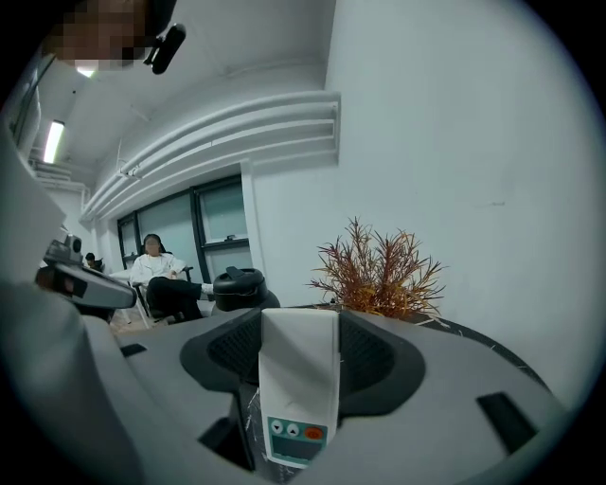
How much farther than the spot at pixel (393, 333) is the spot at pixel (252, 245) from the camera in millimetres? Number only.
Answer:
1458
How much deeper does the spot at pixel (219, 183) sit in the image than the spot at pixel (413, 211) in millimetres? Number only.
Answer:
1242
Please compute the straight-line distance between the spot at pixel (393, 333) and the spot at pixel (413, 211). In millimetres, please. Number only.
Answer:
564
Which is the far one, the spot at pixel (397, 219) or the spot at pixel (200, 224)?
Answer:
spot at pixel (200, 224)
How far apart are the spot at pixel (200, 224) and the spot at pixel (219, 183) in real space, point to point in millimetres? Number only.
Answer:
650
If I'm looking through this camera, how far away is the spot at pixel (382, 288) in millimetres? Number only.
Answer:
196
